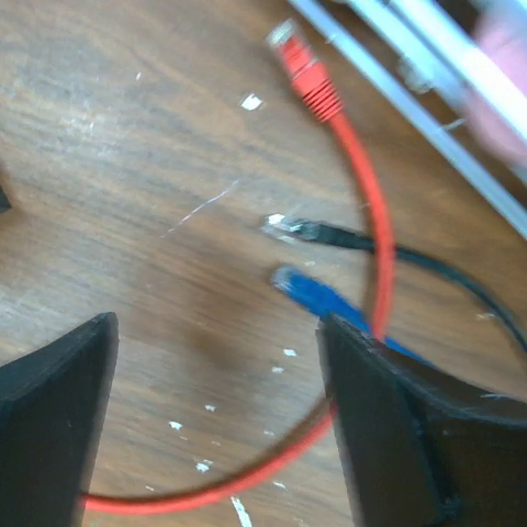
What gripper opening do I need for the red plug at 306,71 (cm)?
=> 1.4 cm.
